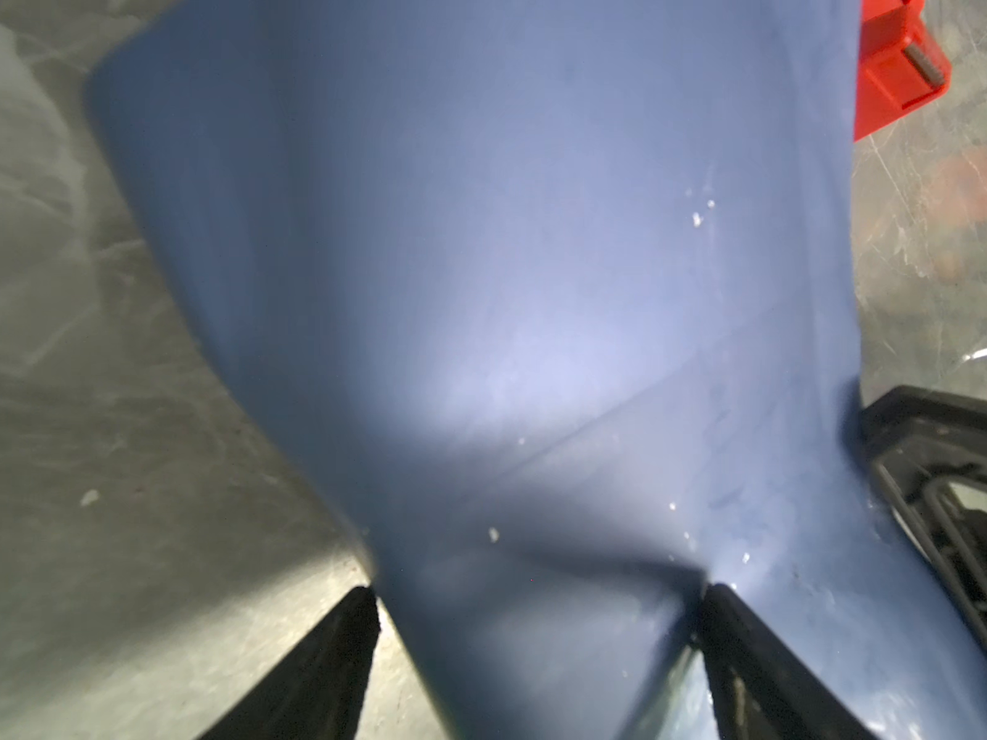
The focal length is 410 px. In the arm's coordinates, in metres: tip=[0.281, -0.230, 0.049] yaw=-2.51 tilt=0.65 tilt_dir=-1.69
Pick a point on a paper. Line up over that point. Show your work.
Paper: at (517, 288)
Where the gripper would land: (537, 612)
Error right in the picture ≈ -0.022 m
Error up in the picture ≈ 0.060 m
Picture right, in the arm's axes = (cos(yaw), sin(yaw)) = (cos(-2.51), sin(-2.51)) = (-0.807, -0.590)
Picture up, in the arm's axes = (-sin(yaw), cos(yaw)) = (0.590, -0.807)
Move = error right × picture right + error up × picture up = -0.022 × (-0.807, -0.590) + 0.060 × (0.590, -0.807) = (0.053, -0.035) m
New position = tip + move = (0.281, -0.230) + (0.053, -0.035) = (0.334, -0.265) m
Length of the move = √(0.053² + (-0.035)²) = 0.064 m
Lined up to begin with (within 0.02 m)? 0.064 ≥ 0.02, so no
